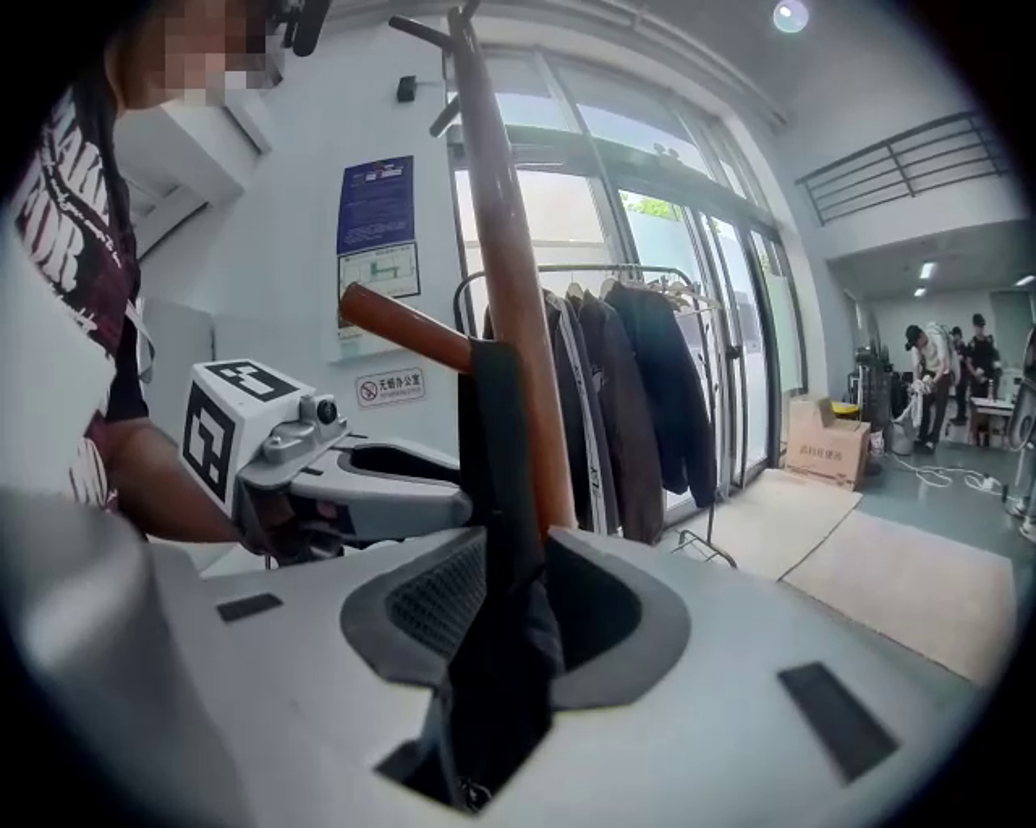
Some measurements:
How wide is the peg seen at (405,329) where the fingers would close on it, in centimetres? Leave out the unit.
1.7

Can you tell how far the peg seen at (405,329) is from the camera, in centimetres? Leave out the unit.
9.8

